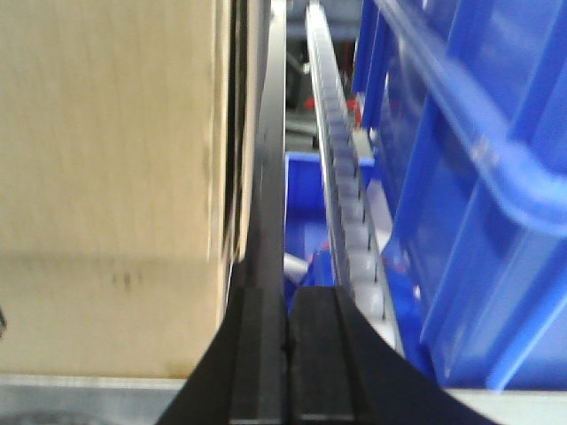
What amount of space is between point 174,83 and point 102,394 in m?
0.205

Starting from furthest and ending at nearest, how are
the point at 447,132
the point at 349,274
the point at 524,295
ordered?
the point at 349,274 > the point at 447,132 > the point at 524,295

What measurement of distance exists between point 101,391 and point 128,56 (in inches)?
8.13

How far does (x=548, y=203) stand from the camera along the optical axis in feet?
0.560

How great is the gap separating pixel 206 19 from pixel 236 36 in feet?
0.069

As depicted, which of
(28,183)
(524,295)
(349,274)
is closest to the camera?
(28,183)

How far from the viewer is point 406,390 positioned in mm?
69

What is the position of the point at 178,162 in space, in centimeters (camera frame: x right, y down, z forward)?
(-3.8, -1.2, 15.9)

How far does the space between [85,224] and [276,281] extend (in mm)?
173

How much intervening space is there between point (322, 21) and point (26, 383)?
86.9 cm

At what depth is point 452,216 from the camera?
11.21 inches

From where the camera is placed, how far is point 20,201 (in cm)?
16.6

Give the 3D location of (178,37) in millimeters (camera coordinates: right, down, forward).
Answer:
(-31, -48, 133)

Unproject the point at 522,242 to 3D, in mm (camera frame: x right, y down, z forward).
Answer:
(110, 21, 203)

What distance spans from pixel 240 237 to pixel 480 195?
0.413 ft

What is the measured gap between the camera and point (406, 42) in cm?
33.6

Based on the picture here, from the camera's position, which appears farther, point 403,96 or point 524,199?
point 403,96

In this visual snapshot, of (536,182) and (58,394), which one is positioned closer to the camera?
(536,182)

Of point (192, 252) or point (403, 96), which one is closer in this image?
point (192, 252)

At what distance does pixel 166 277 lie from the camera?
0.197 meters

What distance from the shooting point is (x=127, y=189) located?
0.165 m

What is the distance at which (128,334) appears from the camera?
0.224 metres

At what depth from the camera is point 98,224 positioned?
174 millimetres
